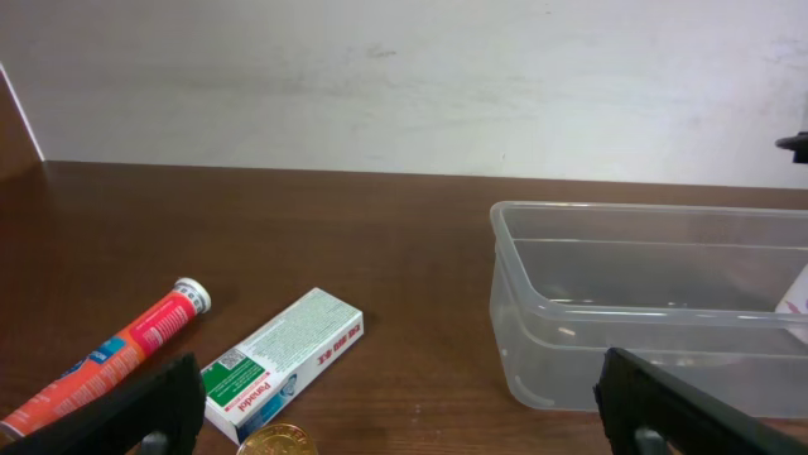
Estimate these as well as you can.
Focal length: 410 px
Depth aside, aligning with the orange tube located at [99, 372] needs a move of 20.3 cm to the left and 13.2 cm down.
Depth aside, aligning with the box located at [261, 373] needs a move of 9.4 cm to the left and 13.1 cm down.
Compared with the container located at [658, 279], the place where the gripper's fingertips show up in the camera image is lower.
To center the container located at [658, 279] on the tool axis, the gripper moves 22.6 cm to the right and 12.9 cm down.
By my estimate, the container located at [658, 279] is 36.3 cm from the camera.
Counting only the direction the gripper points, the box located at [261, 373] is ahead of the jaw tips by 12.8 cm.
